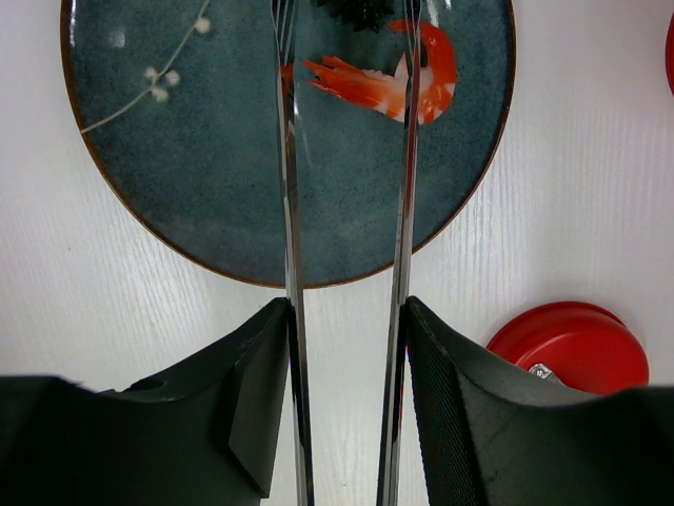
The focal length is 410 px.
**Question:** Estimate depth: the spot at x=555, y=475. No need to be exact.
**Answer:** 5 centimetres

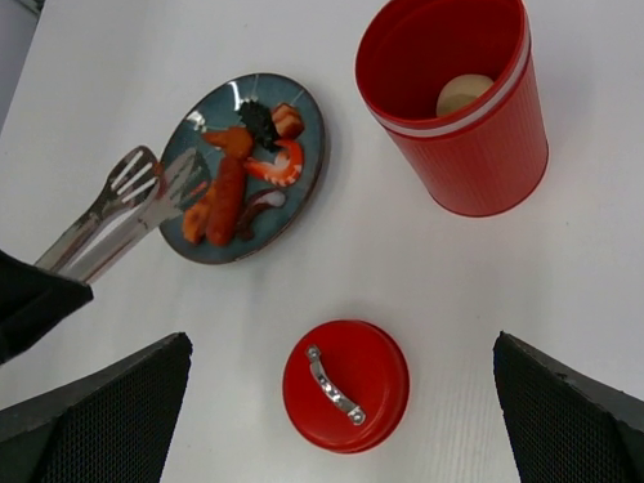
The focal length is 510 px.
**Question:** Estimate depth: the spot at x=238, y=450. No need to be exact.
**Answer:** 45 centimetres

